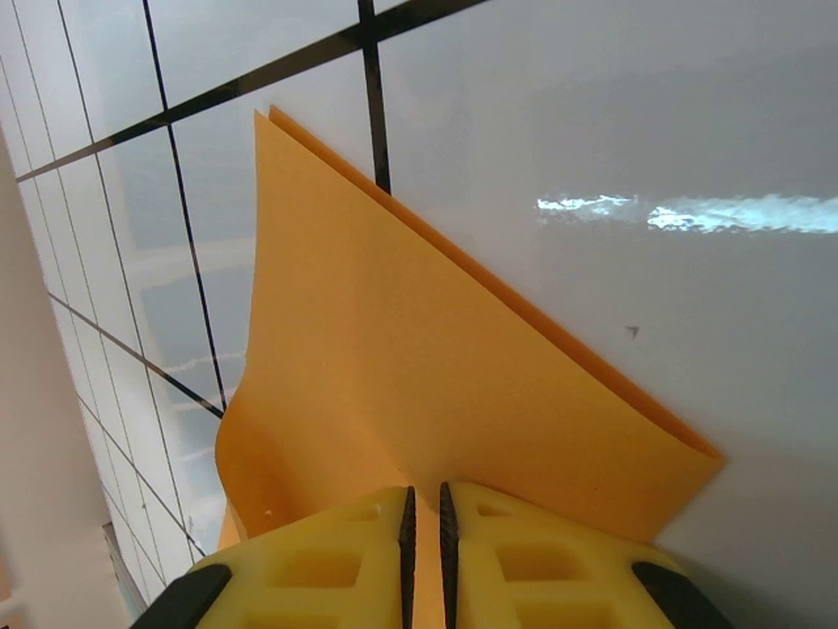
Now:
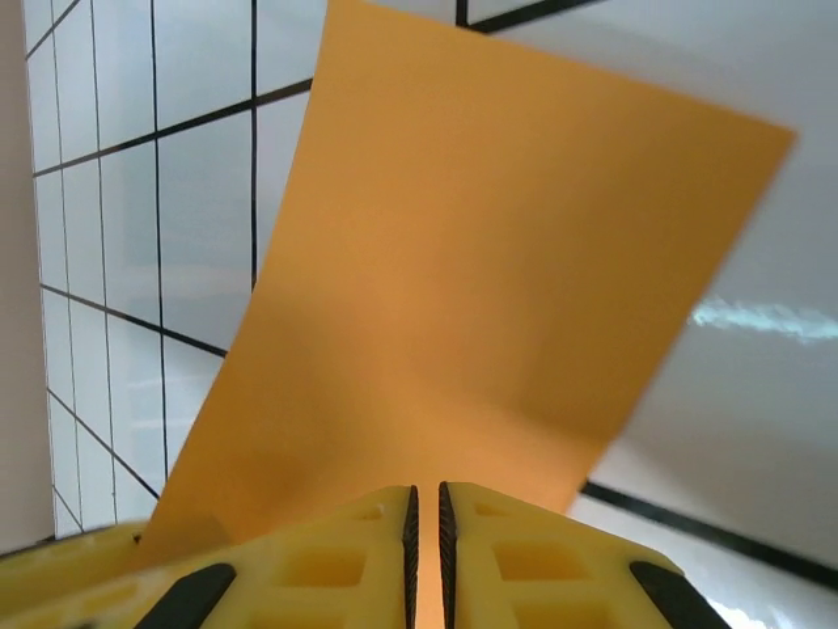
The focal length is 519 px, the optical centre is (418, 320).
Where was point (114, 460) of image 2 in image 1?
[137, 475]
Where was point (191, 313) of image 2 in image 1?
[166, 351]
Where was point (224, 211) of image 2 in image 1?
[170, 246]
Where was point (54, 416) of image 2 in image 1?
[86, 418]
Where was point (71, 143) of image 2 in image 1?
[34, 150]
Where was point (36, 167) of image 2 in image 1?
[16, 171]
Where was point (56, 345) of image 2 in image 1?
[72, 354]
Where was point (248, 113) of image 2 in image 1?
[168, 131]
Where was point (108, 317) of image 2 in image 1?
[103, 339]
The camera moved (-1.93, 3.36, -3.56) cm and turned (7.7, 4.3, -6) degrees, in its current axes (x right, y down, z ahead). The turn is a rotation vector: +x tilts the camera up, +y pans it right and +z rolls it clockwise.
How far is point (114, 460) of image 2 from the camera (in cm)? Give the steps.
Match in image 1: (137, 475)
Lens distortion: small
With the camera's turn undone = (137, 475) rotated by (-7.7, -4.3, 6) degrees = (49, 528)
Parallax in y = 528 − 460 = 68 px
Pixels from centre = 528 − 320 = 208 px
Depth = (focal length × move down − pixels from centre × move ahead) ÷ parallax = (519 × 3.36 − 208 × (-3.56)) ÷ 68 = (1743.84 − (-740.48)) ÷ 68 = 2484.32 ÷ 68 = 36.5 cm
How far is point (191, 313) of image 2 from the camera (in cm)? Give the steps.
Match in image 1: (166, 351)
Lens distortion: small
With the camera's turn undone = (166, 351) rotated by (-7.7, -4.3, 6) degrees = (106, 394)
Parallax in x = 106 − 191 = -85 px
Pixels from centre = 106 − 418 = -312 px
Depth = (focal length × move right − pixels from centre × move ahead) ÷ parallax = (519 × (-1.93) − (-312) × (-3.56)) ÷ (-85) = (-1001.67 − 1110.72) ÷ (-85) = -2112.39 ÷ (-85) = 24.9 cm
